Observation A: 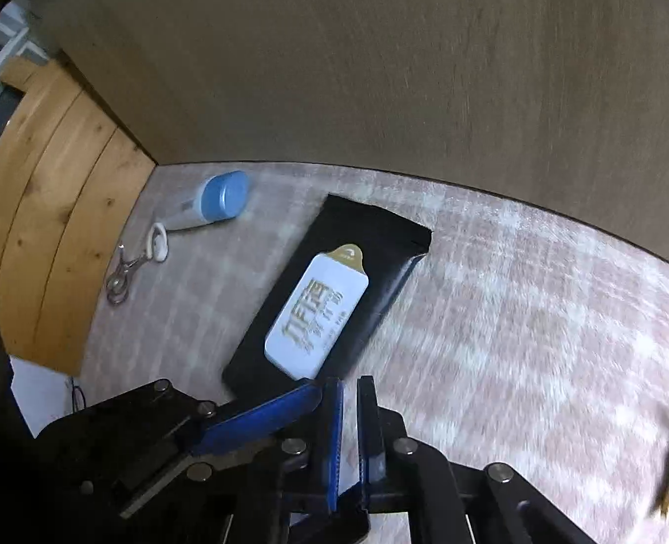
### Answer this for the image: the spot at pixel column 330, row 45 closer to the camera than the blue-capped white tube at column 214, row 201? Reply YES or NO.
YES

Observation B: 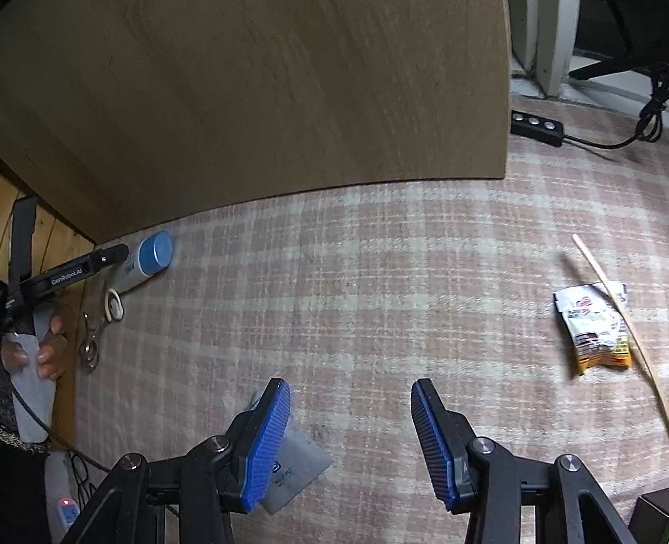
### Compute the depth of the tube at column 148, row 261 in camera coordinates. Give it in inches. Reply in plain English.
About 10.8 in.

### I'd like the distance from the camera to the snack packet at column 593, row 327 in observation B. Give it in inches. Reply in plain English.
Its depth is about 5.4 in.

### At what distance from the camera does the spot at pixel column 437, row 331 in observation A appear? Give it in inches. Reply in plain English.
7.1 in or so.

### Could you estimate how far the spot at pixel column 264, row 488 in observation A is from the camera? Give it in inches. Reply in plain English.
2.3 in or so.

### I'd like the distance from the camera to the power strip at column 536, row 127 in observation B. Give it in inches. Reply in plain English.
Estimated at 7.4 in.

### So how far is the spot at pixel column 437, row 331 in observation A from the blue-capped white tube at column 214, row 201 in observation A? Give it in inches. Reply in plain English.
About 7.9 in apart.

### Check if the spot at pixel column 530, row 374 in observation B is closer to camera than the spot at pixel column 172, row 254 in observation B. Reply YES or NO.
YES

